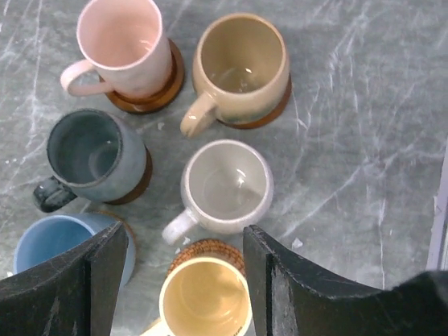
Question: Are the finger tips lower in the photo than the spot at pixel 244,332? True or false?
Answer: false

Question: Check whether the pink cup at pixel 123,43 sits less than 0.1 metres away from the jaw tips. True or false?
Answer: false

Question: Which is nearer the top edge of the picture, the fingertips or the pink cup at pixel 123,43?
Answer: the pink cup at pixel 123,43

